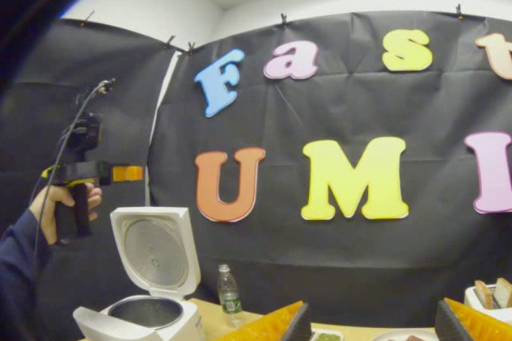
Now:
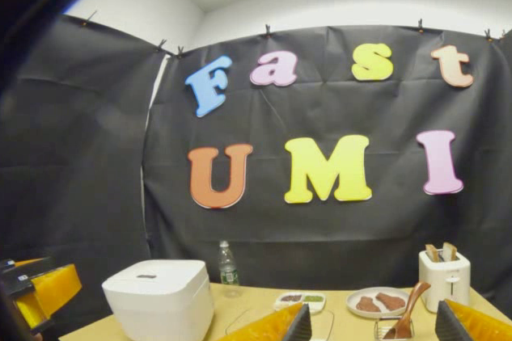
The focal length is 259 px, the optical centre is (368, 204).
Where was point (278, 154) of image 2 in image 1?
[295, 160]
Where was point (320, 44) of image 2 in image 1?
[344, 31]
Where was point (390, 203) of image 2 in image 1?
[431, 222]
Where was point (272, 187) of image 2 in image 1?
[288, 200]
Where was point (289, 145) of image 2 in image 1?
[308, 148]
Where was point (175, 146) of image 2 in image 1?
[183, 150]
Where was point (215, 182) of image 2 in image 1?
[223, 191]
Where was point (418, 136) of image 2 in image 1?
[467, 140]
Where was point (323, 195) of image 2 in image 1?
[348, 210]
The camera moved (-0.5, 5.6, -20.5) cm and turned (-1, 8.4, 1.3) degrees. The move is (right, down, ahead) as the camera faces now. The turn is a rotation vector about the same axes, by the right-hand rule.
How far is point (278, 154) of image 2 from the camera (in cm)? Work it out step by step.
Same point in image 1: (295, 160)
Lens distortion: too large to triangulate
Estimated depth ≈ 102.5 cm
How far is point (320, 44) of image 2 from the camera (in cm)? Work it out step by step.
Same point in image 1: (344, 31)
Lens distortion: too large to triangulate
Estimated depth ≈ 105.2 cm
